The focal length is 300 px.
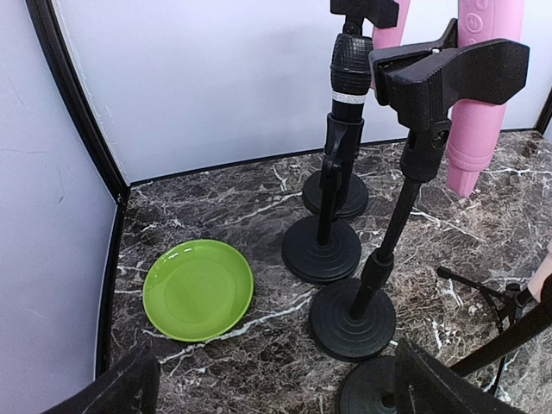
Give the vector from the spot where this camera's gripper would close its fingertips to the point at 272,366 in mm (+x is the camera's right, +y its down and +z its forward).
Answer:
(1, 129, 216)

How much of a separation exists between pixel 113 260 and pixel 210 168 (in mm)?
249

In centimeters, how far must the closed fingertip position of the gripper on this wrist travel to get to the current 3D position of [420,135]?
12.4

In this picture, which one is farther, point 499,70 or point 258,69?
point 258,69

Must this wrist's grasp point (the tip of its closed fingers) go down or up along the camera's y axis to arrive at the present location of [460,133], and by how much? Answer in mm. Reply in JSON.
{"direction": "up", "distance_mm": 97}

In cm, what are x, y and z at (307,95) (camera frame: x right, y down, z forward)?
(6.9, -20.2, 50.3)

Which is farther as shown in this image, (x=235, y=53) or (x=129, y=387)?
(x=235, y=53)

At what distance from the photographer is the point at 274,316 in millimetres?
352

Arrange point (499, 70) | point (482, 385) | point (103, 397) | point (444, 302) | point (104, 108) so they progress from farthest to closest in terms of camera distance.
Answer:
point (104, 108) → point (444, 302) → point (482, 385) → point (499, 70) → point (103, 397)

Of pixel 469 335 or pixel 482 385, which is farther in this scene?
pixel 469 335

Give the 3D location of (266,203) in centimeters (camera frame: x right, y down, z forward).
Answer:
(-0.4, -0.8, 48.2)

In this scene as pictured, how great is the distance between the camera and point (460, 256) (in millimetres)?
382

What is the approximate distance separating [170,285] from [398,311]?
1.003 ft

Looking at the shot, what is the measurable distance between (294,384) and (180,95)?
18.16 inches

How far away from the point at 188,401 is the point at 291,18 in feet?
1.787

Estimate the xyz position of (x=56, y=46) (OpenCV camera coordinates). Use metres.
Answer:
(-0.324, -0.247, 0.323)

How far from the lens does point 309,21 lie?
0.404m

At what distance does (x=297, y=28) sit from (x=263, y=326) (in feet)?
1.438

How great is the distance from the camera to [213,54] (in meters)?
0.423

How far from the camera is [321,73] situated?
475 mm

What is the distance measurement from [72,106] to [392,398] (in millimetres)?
604

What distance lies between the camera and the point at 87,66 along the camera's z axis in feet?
1.267

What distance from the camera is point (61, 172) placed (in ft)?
1.231

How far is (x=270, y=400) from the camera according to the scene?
0.923 feet

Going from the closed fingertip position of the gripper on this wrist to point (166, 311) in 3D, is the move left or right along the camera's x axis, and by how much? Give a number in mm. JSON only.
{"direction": "left", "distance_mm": 136}

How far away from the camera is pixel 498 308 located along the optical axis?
316 millimetres

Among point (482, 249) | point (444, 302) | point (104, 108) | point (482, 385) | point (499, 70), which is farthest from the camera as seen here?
point (104, 108)
